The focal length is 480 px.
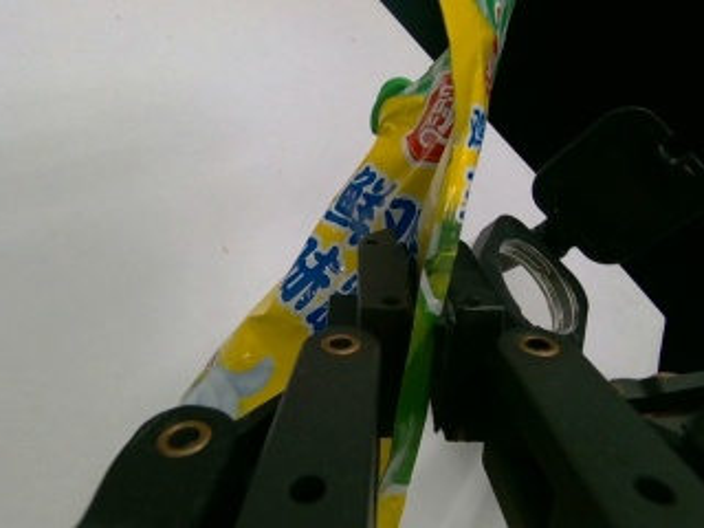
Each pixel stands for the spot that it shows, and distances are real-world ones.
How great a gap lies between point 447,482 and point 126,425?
0.543 ft

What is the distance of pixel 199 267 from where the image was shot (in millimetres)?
240

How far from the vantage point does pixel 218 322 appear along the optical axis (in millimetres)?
231

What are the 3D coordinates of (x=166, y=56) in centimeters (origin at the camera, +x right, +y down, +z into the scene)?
(-11.7, -13.2, 30.3)

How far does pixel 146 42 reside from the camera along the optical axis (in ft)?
0.981

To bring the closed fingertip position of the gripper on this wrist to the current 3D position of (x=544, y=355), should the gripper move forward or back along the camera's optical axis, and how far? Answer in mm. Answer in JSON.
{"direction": "back", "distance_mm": 41}

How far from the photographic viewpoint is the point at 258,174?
0.294 m

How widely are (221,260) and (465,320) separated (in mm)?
192

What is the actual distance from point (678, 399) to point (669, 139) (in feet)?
0.426

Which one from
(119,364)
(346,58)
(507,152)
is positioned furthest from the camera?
(507,152)

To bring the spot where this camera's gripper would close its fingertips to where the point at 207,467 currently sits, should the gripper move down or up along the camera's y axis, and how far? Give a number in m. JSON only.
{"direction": "down", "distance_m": 0.021}

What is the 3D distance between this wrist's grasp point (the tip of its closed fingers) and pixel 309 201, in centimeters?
20.4

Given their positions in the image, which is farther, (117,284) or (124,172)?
(124,172)

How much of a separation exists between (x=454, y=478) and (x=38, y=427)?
200 millimetres

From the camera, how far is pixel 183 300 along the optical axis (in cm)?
22.7

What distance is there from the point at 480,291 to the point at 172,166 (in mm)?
223

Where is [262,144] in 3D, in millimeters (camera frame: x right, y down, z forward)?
(-57, -78, 310)

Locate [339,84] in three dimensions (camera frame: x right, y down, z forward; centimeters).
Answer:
(-1.0, -14.8, 39.5)

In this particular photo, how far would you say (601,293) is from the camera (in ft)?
1.512

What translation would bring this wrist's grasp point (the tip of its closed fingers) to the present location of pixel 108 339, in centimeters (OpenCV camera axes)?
(-11.3, 3.0, 8.9)

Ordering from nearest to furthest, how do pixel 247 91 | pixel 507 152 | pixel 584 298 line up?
pixel 584 298, pixel 247 91, pixel 507 152

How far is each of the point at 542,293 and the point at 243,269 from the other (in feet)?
0.552

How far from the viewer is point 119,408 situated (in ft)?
0.622

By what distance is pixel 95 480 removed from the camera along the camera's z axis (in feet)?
0.570

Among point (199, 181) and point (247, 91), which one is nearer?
point (199, 181)

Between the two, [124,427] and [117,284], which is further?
[117,284]

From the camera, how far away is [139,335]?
20.8cm
